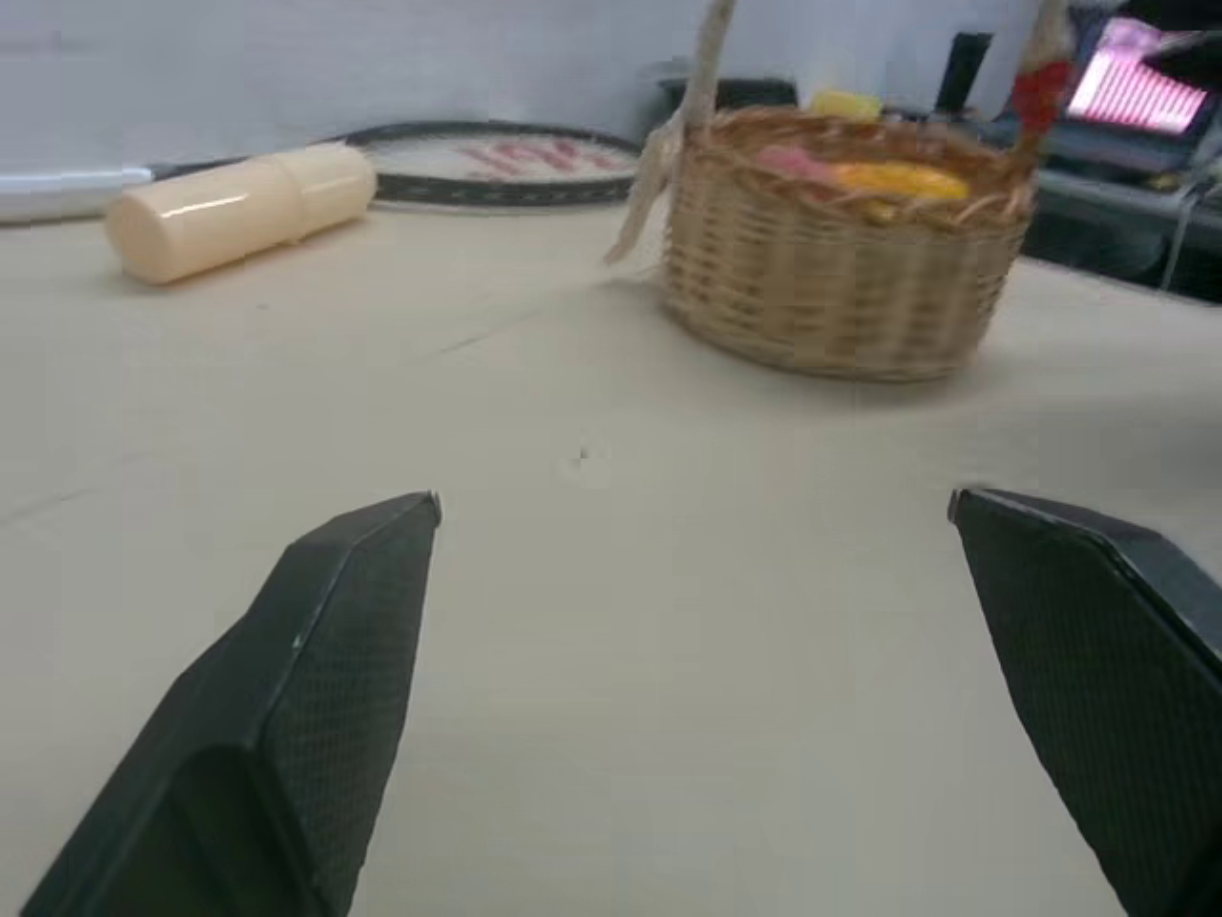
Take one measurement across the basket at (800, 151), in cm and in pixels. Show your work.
Actual size ≈ 20.4 cm
Opposite edges: (673, 116), (1032, 215)
Size in the image = √((1032 - 673)² + (215 - 116)²) = 372 px
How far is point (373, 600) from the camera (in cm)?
7.8
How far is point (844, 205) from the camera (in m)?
0.359
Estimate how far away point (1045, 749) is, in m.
0.082
